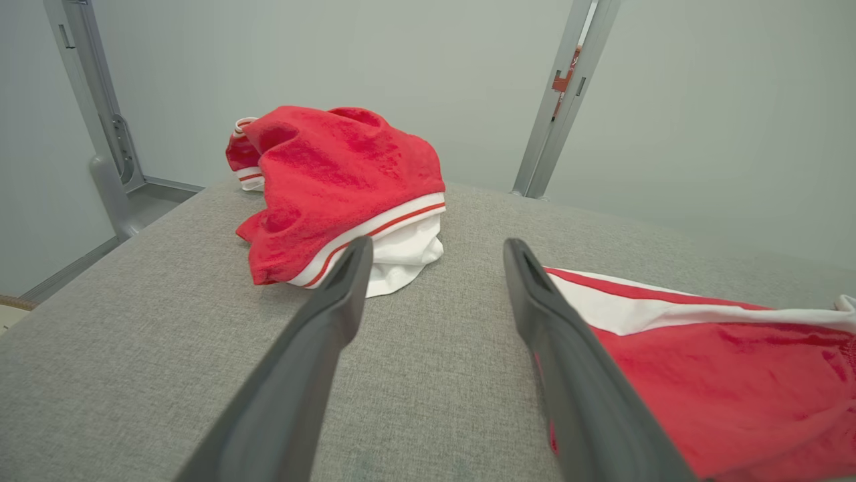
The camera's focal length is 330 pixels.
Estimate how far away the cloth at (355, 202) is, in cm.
26.2
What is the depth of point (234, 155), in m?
0.33
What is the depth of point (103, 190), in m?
0.59
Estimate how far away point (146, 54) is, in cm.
69.6
